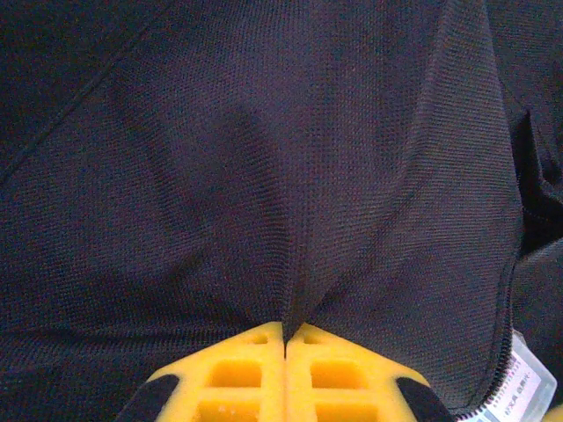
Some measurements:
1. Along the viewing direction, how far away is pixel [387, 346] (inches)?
4.1 inches.
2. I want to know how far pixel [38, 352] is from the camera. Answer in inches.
3.4 inches.
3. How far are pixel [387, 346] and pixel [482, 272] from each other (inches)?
1.9 inches.
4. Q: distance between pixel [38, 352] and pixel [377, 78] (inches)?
4.8 inches.
